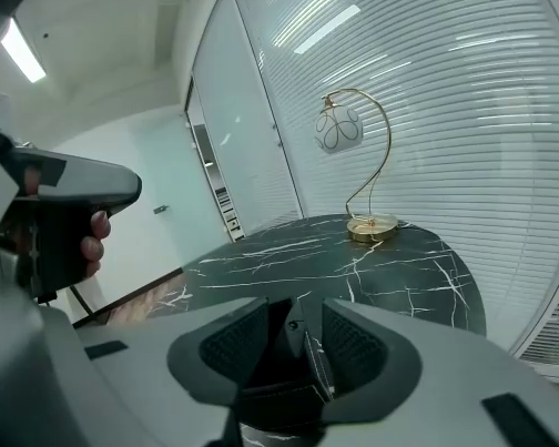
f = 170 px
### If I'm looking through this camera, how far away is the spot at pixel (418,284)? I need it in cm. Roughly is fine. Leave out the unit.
23

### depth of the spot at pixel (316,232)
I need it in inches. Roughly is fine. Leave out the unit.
23

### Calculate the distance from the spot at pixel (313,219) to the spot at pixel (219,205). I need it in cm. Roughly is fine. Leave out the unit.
228

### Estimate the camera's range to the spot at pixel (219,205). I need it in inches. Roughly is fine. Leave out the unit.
105

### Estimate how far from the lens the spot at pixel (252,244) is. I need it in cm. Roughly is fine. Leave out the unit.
66

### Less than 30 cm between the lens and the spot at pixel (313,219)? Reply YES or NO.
NO

